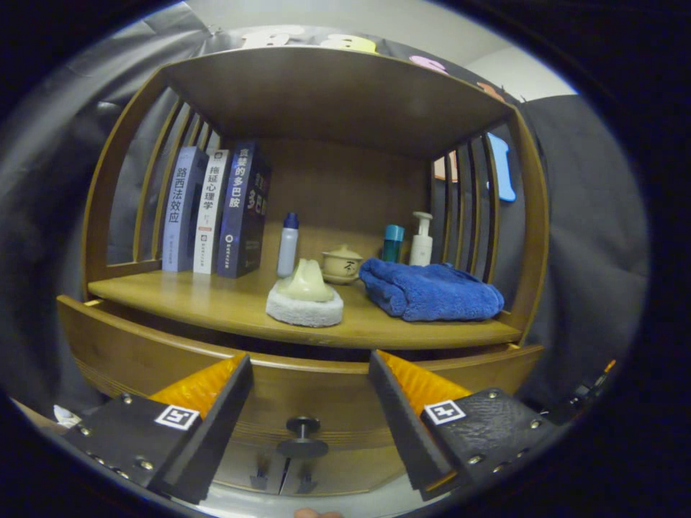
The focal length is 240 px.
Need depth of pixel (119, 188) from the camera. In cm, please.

38.6 centimetres from the camera.

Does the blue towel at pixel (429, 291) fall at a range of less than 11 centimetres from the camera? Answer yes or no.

No.

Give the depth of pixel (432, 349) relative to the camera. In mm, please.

205 millimetres from the camera.

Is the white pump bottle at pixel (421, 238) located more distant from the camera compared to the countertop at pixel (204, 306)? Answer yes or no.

Yes.

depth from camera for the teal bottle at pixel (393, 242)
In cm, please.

Estimated at 47.4 centimetres.

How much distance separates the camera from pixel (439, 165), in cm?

About 53.0 centimetres.

